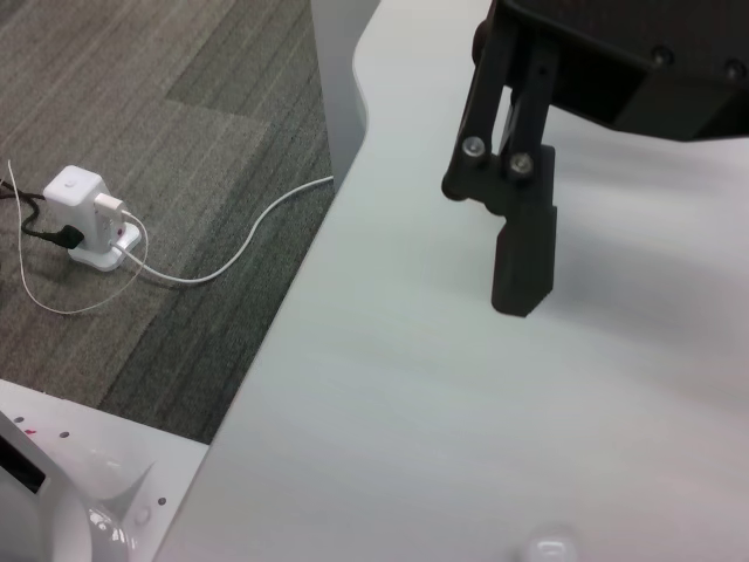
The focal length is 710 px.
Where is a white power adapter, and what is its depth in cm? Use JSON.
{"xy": [78, 198], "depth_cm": 107.7}
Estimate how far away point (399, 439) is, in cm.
22.1
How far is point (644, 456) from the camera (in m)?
0.22
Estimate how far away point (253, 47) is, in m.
1.57
